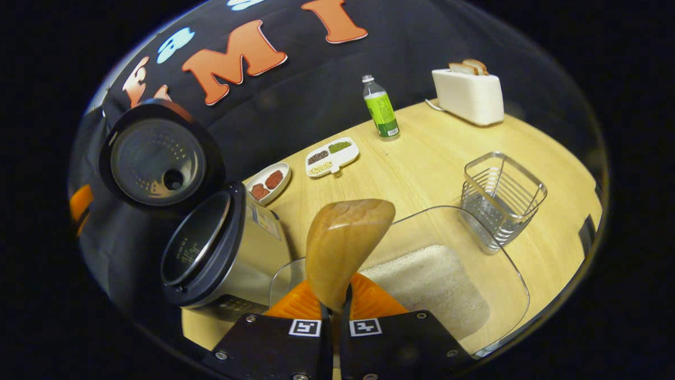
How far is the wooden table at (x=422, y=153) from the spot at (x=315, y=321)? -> 41.5 centimetres.
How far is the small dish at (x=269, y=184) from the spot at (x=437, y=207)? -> 47.7 centimetres.
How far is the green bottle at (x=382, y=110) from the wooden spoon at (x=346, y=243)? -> 42.6 centimetres.
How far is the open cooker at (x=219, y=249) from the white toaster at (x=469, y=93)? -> 58.2 centimetres.
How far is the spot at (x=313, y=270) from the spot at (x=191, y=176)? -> 28.1 centimetres.
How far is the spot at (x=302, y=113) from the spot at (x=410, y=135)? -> 41.0 centimetres.
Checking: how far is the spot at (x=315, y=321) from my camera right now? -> 6.6 centimetres.
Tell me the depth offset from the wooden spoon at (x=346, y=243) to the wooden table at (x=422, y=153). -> 30.5 centimetres.
